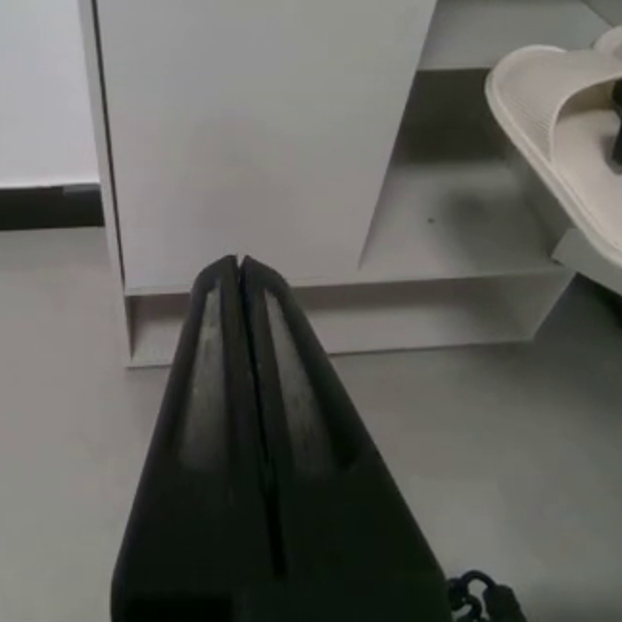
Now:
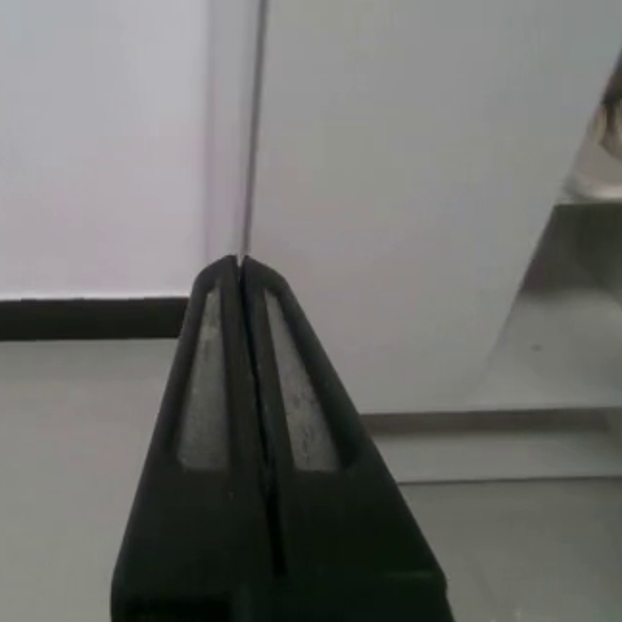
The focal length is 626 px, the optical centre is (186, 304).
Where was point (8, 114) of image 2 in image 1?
out of view
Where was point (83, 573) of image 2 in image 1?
out of view
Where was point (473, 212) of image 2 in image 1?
[329, 74]
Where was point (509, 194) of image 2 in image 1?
[364, 54]
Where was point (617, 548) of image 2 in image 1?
[496, 407]
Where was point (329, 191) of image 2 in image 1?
[175, 54]
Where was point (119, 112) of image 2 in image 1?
out of view
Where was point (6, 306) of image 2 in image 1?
out of view
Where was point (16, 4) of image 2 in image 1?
out of view
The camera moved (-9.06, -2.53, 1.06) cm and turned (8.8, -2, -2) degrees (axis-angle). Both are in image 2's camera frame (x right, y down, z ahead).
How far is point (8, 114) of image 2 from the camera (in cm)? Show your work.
Same point in image 1: out of view, so can't triangulate
Estimated depth ≈ 67.5 cm
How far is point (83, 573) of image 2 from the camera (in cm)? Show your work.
Same point in image 1: out of view, so can't triangulate
Estimated depth ≈ 63.3 cm
